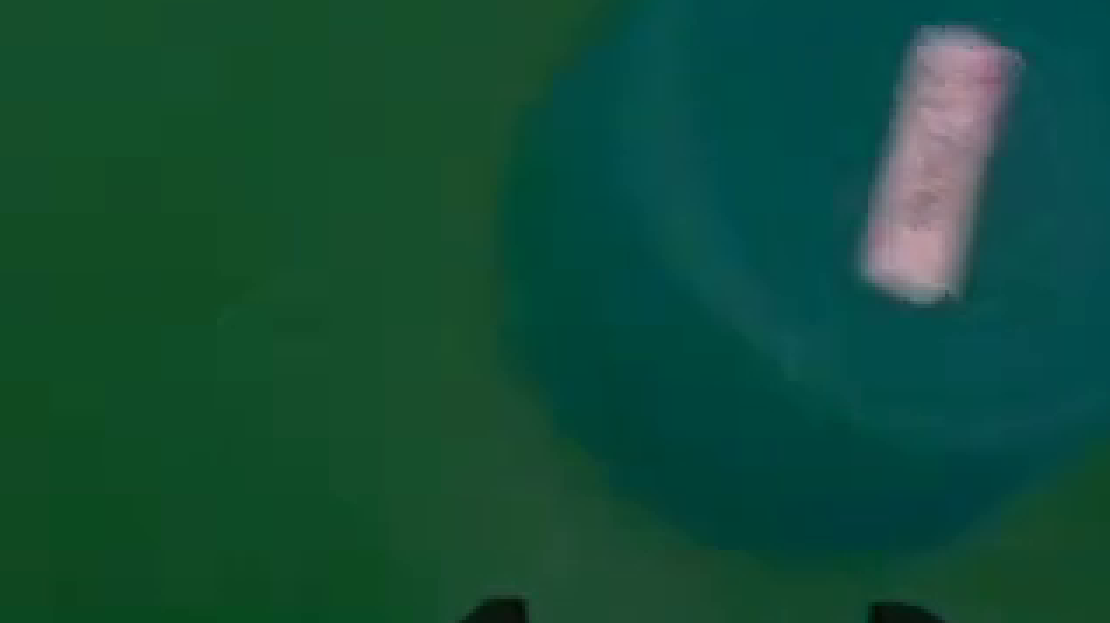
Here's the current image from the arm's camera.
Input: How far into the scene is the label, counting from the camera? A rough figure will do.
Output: 17 cm
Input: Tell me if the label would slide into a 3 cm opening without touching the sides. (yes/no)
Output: yes
